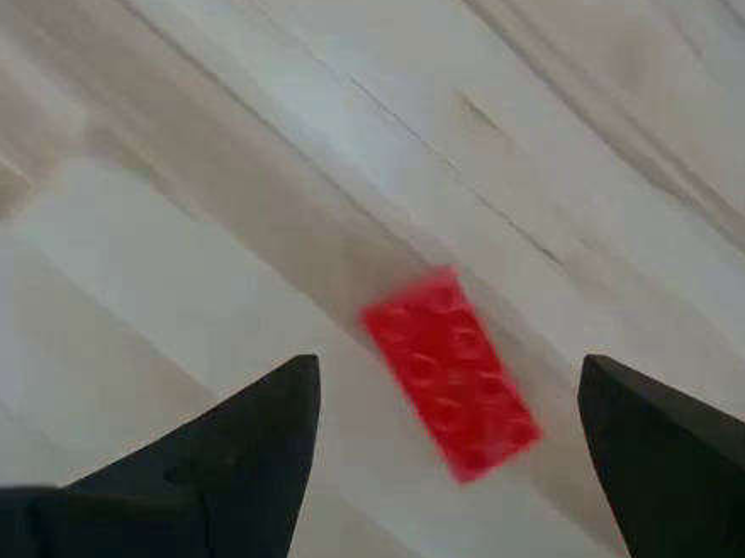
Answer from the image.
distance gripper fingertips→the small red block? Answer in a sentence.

The small red block lies roughly 6.2 centimeters from the fingertips.

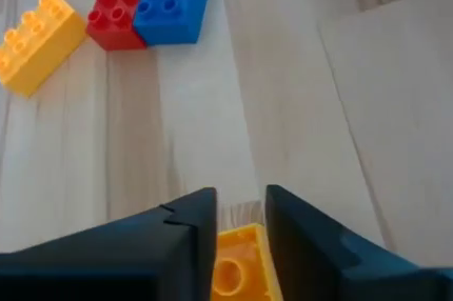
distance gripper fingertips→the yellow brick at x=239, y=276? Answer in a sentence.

The yellow brick at x=239, y=276 lies roughly 4.3 centimeters from the fingertips.

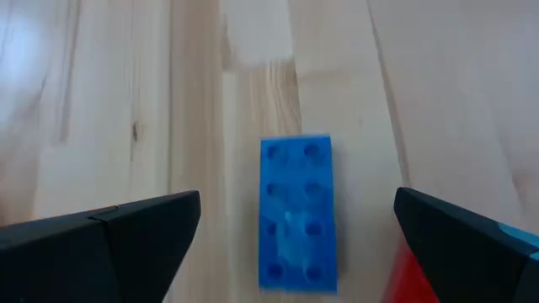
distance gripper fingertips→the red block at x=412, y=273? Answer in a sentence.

The red block at x=412, y=273 lies roughly 5.9 centimeters from the fingertips.

